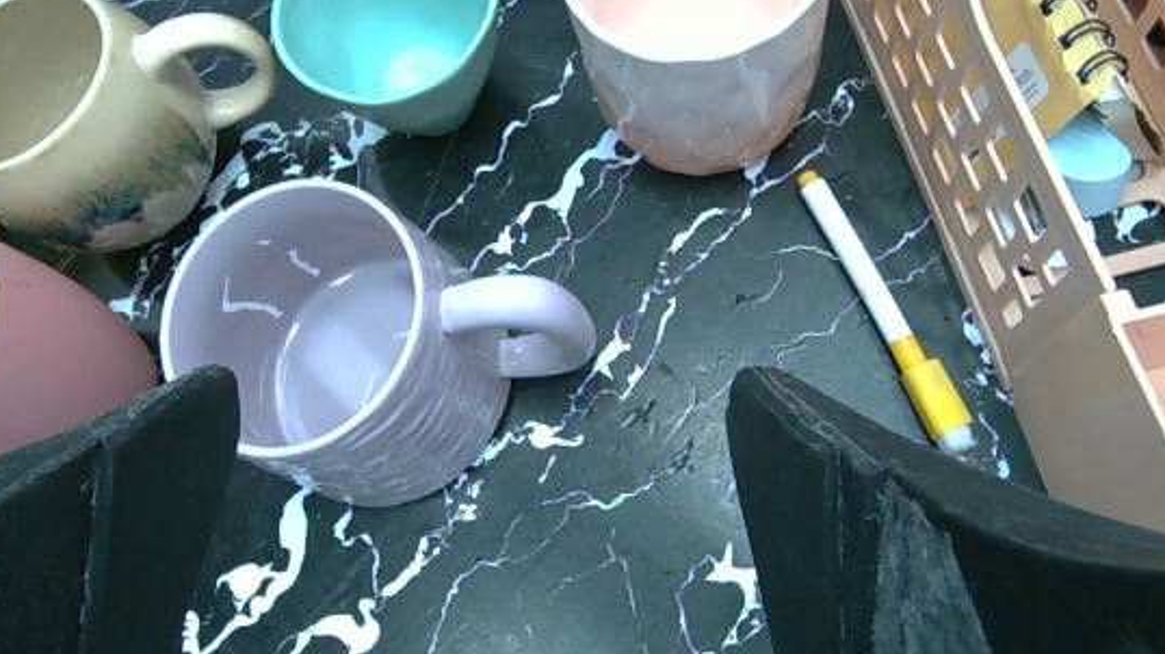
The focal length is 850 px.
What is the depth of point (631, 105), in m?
0.296
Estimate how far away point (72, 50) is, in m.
0.355
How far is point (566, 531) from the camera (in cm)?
30.5
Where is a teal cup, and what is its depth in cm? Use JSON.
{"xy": [386, 7], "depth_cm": 37.1}
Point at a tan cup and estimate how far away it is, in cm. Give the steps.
Location: (118, 167)
Opposite edges: (70, 245), (113, 6)
Span in pixels = sqrt((113 - 70)^2 + (245 - 6)^2) = 243 px
Physical span: about 9.6 cm
Depth = focal length * physical span / span in pixels = 850 * 9.6 / 243 = 33.6 cm
